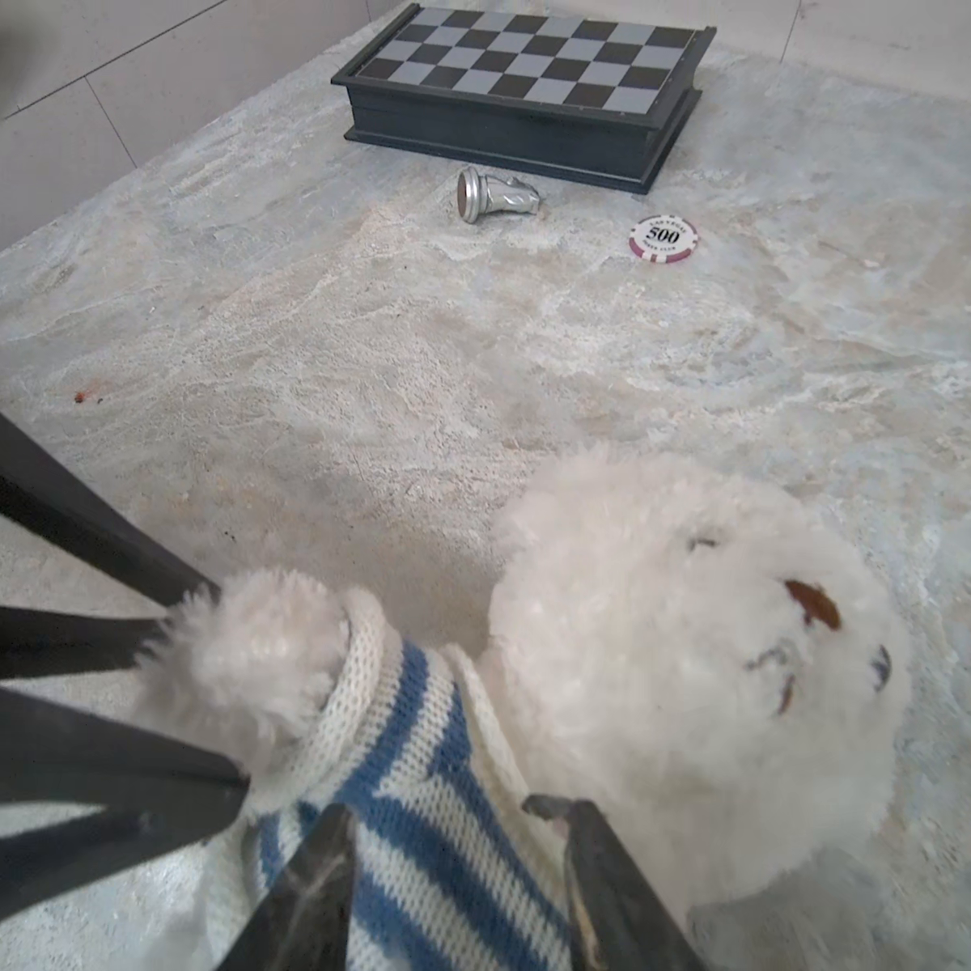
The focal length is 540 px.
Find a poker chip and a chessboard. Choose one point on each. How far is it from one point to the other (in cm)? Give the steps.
Poker chip: pixel (663, 240), depth ~ 33.3 cm
Chessboard: pixel (554, 95), depth ~ 36.1 cm
Offset in the image plane ~ 12.0 cm
Depth offset = 36.1 - 33.3 = 2.8 cm
Total distance = sqrt(offset in the image plane**2 + depth offset**2) = sqrt(12.0**2 + 2.8**2) = 12.3 cm
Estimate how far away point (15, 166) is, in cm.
45.9
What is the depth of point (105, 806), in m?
0.09
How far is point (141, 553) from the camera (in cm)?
12.0
